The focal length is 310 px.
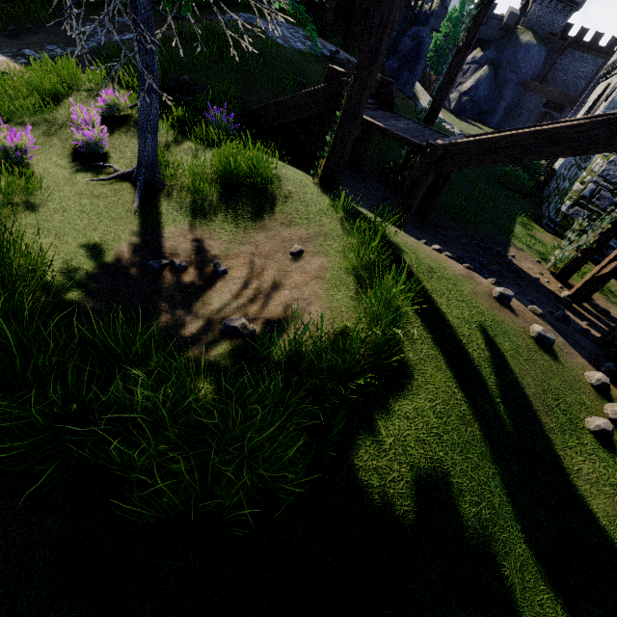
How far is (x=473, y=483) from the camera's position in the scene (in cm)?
291

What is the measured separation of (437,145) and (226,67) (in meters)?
7.19

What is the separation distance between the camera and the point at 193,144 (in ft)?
22.1

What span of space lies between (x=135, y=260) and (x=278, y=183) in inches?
113

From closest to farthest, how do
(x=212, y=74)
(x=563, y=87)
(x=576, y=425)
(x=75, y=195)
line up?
(x=576, y=425) → (x=75, y=195) → (x=212, y=74) → (x=563, y=87)

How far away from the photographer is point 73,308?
10.5 feet

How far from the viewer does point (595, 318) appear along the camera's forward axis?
8.27 meters

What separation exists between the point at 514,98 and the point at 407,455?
181 feet

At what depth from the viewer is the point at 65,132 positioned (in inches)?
241

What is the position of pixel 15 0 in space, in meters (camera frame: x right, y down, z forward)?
(-10.40, -10.95, 10.97)

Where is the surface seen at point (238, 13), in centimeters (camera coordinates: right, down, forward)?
(-289, -1219, 1277)

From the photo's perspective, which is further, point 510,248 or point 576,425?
point 510,248

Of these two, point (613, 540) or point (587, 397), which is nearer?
point (613, 540)

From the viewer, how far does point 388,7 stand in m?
4.63

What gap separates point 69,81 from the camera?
22.9 feet

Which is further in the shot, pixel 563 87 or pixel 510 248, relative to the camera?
pixel 563 87

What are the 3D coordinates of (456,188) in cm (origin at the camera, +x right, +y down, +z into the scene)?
(696, -565, 1452)

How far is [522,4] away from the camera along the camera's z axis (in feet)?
137

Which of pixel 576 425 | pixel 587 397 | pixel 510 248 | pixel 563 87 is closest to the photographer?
pixel 576 425

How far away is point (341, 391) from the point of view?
3.11m

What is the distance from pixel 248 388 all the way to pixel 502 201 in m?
17.2

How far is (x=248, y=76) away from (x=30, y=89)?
18.5ft

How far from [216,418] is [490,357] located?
3335 mm
